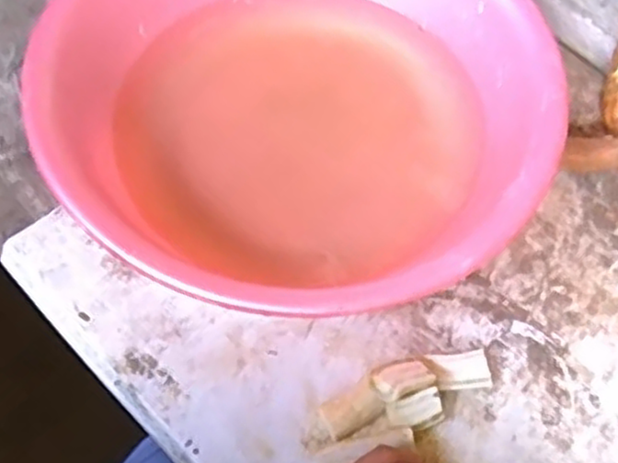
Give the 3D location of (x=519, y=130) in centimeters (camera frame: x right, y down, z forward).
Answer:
(17.4, -8.2, 60.4)

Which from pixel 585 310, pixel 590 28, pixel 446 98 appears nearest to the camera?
pixel 585 310

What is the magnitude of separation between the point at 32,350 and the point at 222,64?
0.792 metres

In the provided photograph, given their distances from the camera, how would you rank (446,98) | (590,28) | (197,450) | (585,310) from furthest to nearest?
(590,28) → (446,98) → (585,310) → (197,450)

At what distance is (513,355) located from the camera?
597 mm

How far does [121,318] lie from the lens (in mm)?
607

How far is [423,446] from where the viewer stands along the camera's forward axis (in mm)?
549

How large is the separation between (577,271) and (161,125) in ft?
1.276

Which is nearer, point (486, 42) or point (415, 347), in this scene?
point (415, 347)

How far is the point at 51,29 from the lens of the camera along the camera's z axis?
63.3 cm

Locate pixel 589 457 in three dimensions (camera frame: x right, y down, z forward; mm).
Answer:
(219, 176, 552)

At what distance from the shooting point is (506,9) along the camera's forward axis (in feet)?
2.118

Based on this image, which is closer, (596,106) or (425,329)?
(425,329)

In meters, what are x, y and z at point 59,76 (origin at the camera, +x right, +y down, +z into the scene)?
(-0.202, -0.125, 0.618)

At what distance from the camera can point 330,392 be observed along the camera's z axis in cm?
57.5

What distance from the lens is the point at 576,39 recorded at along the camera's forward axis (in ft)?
2.594

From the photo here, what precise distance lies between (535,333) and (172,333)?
0.303 metres

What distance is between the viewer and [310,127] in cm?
69.7

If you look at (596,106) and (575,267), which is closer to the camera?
(575,267)

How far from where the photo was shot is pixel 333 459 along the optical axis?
0.531 m

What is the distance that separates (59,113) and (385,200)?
0.918 ft

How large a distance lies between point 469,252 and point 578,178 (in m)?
0.231

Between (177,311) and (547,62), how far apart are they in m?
0.367
